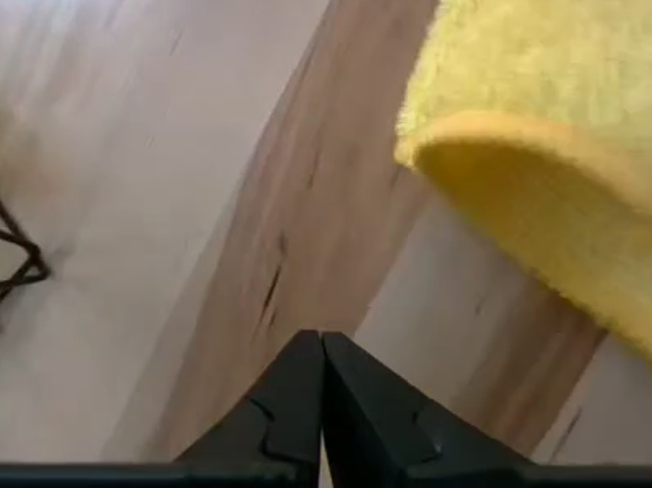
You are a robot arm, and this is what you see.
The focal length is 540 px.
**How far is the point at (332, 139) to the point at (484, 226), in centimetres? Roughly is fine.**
Straight line: 4 cm.

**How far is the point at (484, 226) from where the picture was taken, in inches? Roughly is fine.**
Depth: 5 in.

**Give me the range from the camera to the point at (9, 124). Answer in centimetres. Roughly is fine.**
Estimated at 15 cm.

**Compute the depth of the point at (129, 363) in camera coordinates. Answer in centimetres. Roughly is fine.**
The depth is 14 cm.

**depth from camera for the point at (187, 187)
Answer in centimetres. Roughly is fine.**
Around 14 cm.

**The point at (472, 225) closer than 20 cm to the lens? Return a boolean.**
true

